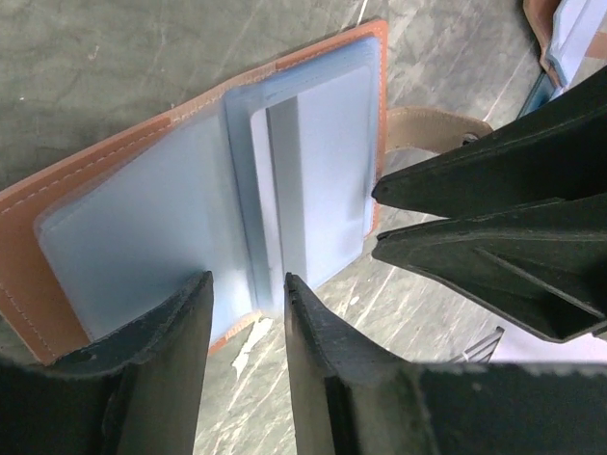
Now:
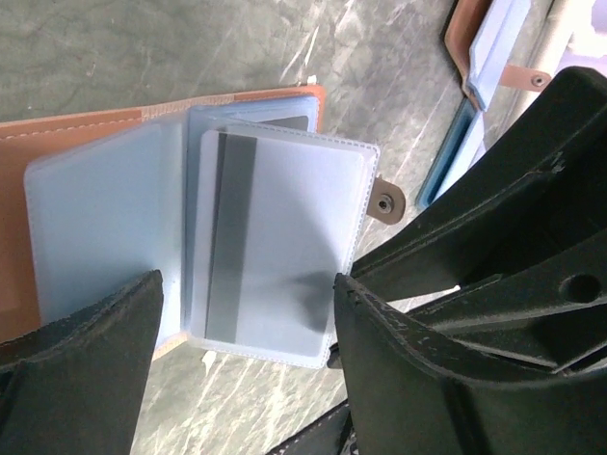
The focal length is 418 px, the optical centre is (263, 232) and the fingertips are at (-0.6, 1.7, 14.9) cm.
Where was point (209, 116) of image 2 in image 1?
[247, 99]
